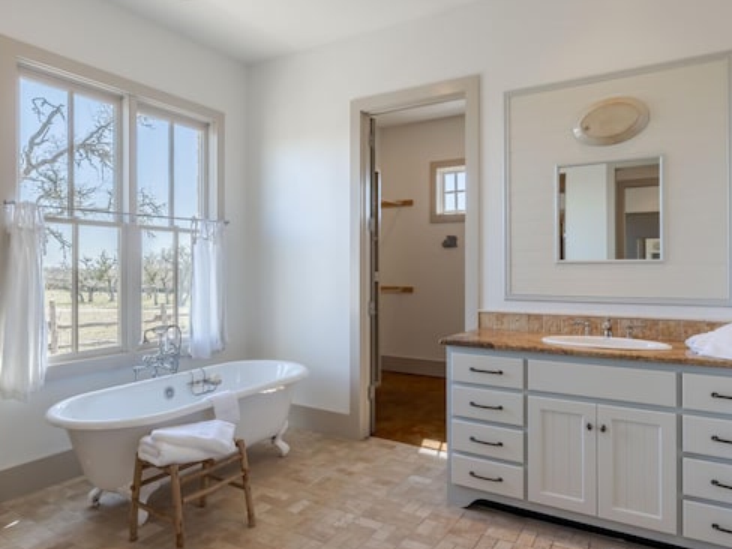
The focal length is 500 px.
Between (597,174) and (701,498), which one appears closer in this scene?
(701,498)

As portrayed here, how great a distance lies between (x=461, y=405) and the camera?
2.63m

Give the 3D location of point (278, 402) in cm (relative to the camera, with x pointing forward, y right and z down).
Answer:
(323, -56, 82)

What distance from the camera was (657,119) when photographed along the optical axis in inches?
103

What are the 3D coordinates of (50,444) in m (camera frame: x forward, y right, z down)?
(2.97, -1.84, 0.99)

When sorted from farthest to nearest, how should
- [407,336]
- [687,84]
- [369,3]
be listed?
[407,336] → [369,3] → [687,84]

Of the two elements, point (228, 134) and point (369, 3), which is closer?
point (369, 3)

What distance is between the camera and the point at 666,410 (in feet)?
7.03

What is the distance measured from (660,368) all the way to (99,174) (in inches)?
132

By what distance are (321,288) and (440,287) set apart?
221cm

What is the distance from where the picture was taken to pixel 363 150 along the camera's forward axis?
3.71m

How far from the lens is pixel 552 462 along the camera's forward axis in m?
2.40

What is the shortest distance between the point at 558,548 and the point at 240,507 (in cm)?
159

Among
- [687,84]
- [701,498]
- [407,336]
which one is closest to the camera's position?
[701,498]

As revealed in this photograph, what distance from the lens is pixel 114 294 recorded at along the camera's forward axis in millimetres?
3353

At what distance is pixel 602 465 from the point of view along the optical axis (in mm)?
2280

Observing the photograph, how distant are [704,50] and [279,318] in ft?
10.7

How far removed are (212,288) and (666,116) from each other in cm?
311

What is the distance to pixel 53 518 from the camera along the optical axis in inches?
102

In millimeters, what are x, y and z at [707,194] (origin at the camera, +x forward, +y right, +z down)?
(2522, 1731, -408)

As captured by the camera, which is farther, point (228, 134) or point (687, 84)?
point (228, 134)

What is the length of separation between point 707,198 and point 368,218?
2.13 meters

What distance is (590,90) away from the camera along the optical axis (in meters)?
2.80
